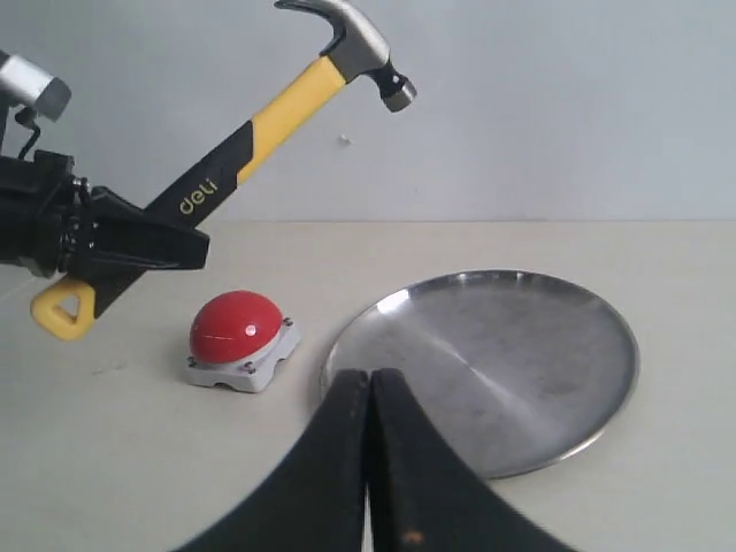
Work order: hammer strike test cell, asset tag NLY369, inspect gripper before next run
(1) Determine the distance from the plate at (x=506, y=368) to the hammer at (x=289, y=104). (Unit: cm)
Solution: 28.3 cm
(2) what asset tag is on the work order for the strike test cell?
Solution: The asset tag is NLY369.
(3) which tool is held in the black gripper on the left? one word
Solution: hammer
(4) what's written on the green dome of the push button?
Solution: The button's dome is red, not green, and no writing is visible on it.
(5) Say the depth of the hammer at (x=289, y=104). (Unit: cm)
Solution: 36.2 cm
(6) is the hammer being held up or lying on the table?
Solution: held up
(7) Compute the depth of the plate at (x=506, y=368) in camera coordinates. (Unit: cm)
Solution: 48.3 cm
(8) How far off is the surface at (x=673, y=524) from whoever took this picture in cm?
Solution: 33.3 cm
